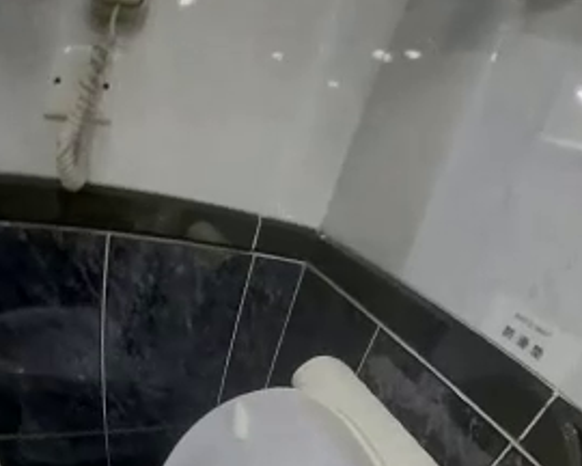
<question>Is the camera closer to the point at (123,404) than to the small wall plate @ (522,326)? (yes/no)</question>
<answer>No</answer>
<question>I'd like the distance from the camera to the point at (236,59). (Unit: inches)</question>
<answer>Approximately 19 inches</answer>
<question>Is the point at (324,100) at a shallower depth than the point at (460,288)? (yes/no)</question>
<answer>No</answer>
<question>Depth of the point at (496,102) from the viewer (inches)?</question>
<answer>Approximately 14 inches</answer>
<question>From where the camera is, is the point at (184,363) the more distant one compared to the point at (449,244)? (yes/no)</question>
<answer>Yes</answer>
